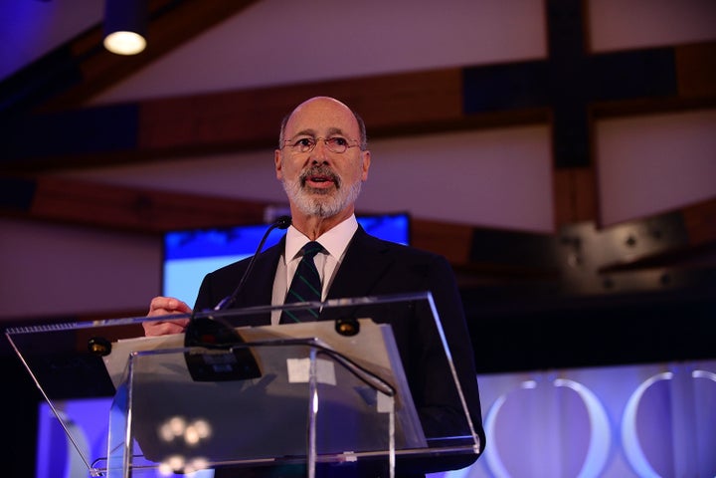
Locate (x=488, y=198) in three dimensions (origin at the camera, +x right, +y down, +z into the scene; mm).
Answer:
(693, -213, 11148)

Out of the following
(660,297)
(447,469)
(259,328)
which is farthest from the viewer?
(660,297)

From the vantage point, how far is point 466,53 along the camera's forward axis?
456 inches

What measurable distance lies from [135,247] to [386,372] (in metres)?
8.77

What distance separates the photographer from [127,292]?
1210 cm

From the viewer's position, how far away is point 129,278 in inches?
478

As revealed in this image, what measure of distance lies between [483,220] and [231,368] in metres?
7.54

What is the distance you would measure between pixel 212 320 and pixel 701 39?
7690mm

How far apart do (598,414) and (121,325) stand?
648 centimetres

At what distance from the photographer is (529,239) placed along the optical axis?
34.5ft

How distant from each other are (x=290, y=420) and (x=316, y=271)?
1.02 metres

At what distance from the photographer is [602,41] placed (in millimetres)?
11156

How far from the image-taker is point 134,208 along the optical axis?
11.9 m

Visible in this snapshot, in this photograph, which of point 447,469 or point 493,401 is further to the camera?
point 493,401

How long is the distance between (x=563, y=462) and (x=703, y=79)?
6.91 feet

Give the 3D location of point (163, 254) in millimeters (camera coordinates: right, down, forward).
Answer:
(-1013, 80, 10961)

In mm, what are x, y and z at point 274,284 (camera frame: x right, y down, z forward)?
(-188, 103, 4770)

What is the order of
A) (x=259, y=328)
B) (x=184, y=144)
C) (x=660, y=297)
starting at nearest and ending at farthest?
1. (x=259, y=328)
2. (x=660, y=297)
3. (x=184, y=144)

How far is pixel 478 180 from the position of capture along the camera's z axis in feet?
36.8

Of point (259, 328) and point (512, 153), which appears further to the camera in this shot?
point (512, 153)

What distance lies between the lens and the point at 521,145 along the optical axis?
439 inches

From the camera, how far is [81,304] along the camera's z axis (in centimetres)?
1218

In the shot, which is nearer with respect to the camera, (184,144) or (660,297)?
(660,297)
